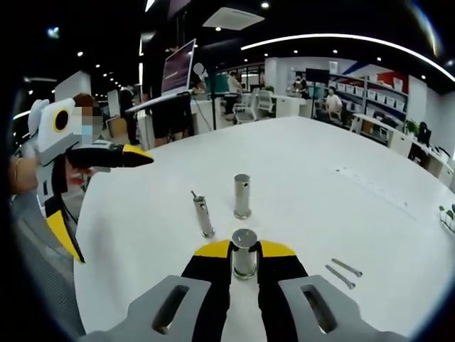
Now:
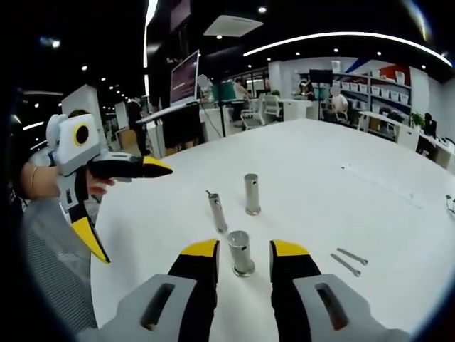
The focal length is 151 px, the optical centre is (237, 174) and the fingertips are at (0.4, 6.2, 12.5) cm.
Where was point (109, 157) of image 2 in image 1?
[89, 144]
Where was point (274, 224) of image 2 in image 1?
[264, 230]
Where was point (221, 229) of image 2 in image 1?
[207, 234]
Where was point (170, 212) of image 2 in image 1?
[154, 210]
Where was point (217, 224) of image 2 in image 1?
[202, 229]
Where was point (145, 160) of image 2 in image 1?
[125, 148]
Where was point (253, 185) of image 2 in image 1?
[244, 187]
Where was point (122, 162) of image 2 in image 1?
[101, 150]
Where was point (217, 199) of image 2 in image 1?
[203, 202]
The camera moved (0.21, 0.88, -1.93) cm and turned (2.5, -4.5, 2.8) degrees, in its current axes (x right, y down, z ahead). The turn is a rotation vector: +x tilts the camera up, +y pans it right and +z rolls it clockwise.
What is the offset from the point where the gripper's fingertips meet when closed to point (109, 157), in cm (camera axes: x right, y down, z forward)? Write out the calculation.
In image 1: (89, 144)
Lens distortion: too large to triangulate
Depth ≈ 16.5 cm
Right of the camera ≈ -19.1 cm
Down from the camera ≈ -2.5 cm
Offset = (right, down, depth) - fingertips = (-19.1, -2.5, 16.5) - (0.4, 6.2, 12.5) = (-19.5, -8.7, 4.0) cm
Between the fingers? no
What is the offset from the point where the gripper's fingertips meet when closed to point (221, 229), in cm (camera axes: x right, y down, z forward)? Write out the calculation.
In image 1: (207, 234)
Lens distortion: small
Without the rotation = (207, 234) rotated by (-2.5, 4.5, -2.8) degrees = (222, 242)
Parallax in y = 242 - 229 = 13 px
Pixels from centre = 242 - 174 = 68 px
Depth = (focal length * move down - pixels from centre * move ahead) / parallax = (151 * 0.88 - 68 * (-1.93)) / 13 = (132.88 - (-131.24)) / 13 = 264.12 / 13 = 20.3 cm
Right of the camera ≈ -2.2 cm
Down from the camera ≈ 7.9 cm
Offset = (right, down, depth) - fingertips = (-2.2, 7.9, 20.3) - (0.4, 6.2, 12.5) = (-2.6, 1.7, 7.8) cm
Between the fingers? no
